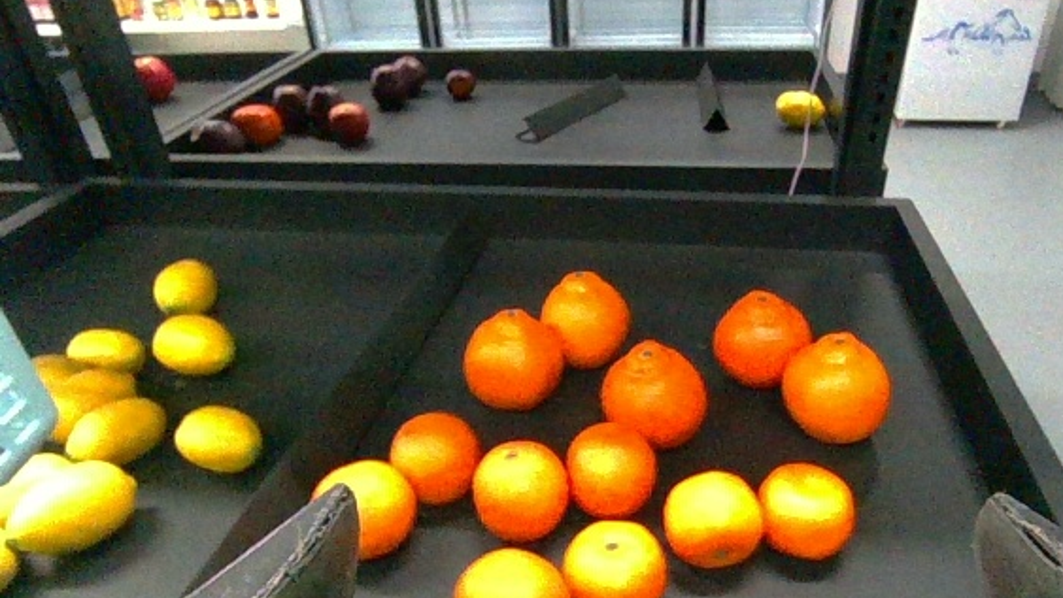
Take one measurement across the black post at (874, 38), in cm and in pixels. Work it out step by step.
True size ≈ 6.3 cm
Edges: (858, 35), (906, 44)
Size in pixels = √((906 − 858)² + (44 − 35)²) = 49 px
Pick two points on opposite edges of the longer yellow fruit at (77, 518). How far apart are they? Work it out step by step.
True size ≈ 6.6 cm
Edges: (51, 475), (94, 546)
Size in pixels = √((94 − 51)² + (546 − 475)²) = 83 px
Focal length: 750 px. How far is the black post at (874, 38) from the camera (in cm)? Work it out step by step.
Distance = focal length × true size ÷ size in pixels = 750 × 6.3 ÷ 49 = 96.4 cm
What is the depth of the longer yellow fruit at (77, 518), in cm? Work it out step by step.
Distance = focal length × true size ÷ size in pixels = 750 × 6.6 ÷ 83 = 59.6 cm
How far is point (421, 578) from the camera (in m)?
0.580
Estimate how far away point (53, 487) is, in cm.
58.5
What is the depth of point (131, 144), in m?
1.150
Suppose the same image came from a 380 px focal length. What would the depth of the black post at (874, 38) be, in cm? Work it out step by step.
Distance = focal length × true size ÷ size in pixels = 380 × 6.3 ÷ 49 = 48.9 cm
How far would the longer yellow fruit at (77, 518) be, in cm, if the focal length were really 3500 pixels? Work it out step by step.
Distance = focal length × true size ÷ size in pixels = 3500 × 6.6 ÷ 83 = 278.3 cm
